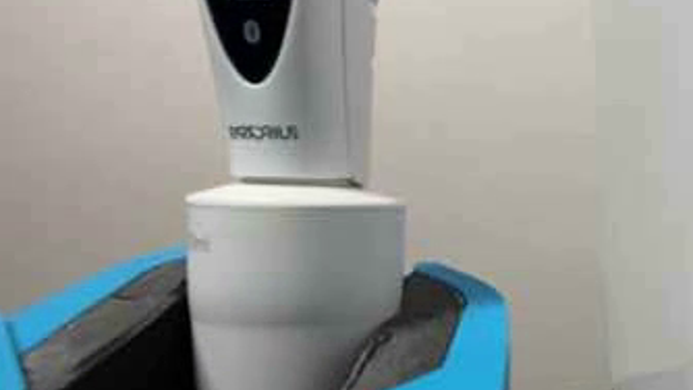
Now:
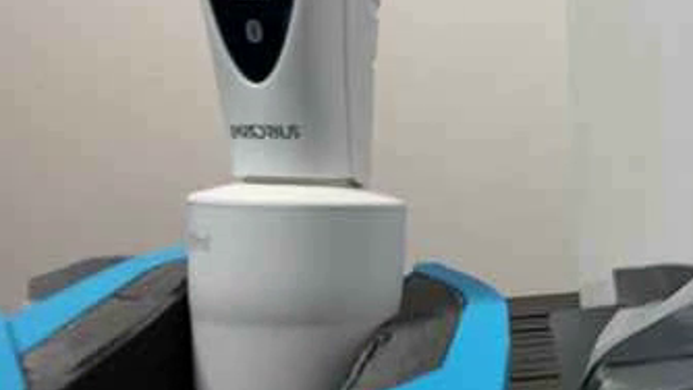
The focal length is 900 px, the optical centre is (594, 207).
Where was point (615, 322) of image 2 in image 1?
out of view
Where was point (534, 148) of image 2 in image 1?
[578, 225]
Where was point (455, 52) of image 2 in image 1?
[499, 131]
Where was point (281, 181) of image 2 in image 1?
moved
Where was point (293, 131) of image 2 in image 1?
moved
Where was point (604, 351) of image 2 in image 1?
out of view
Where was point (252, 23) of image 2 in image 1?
on the gripper
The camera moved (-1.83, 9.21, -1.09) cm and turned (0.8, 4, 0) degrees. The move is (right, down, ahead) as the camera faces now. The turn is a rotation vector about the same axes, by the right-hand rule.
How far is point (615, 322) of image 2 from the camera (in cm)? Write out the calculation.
Match in image 1: out of view, so can't triangulate
Depth by eye ≈ 30.0 cm
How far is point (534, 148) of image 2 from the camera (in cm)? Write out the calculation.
Match in image 1: (578, 225)
Lens distortion: small
With the camera's turn undone = (578, 225) rotated by (-0.8, -4, 0) degrees = (515, 238)
Disparity in y = 238 - 148 = 90 px
Pixels from centre = 238 - 207 = 31 px
Depth = (focal length · move down - pixels from centre · move ahead) / disparity = (900 · 9.21 - 31 · (-1.09)) / 90 = (8289 - (-33.79)) / 90 = 8322.79 / 90 = 92.5 cm
